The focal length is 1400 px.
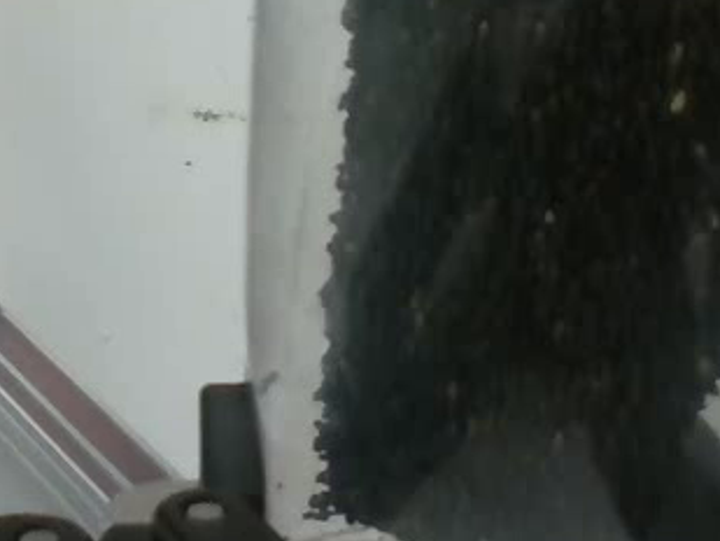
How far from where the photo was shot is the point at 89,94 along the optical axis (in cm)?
62.3

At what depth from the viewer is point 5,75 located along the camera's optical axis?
68.6cm

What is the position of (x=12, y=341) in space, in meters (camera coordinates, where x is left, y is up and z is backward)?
(0.251, -0.052, -1.006)

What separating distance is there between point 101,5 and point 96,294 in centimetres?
16.7

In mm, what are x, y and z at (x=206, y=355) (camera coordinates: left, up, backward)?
(68, -38, -627)

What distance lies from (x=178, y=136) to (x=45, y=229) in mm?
171

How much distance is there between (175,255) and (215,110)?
9.2 cm

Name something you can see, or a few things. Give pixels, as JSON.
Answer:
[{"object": "jar", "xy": [583, 127]}]

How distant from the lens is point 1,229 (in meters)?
0.76

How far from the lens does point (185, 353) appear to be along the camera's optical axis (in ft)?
2.11

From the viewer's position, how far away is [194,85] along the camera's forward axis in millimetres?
551

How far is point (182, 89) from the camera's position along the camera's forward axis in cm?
55.8

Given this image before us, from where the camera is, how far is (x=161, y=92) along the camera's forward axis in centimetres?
57.2

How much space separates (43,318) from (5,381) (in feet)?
0.75

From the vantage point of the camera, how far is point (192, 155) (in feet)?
1.88
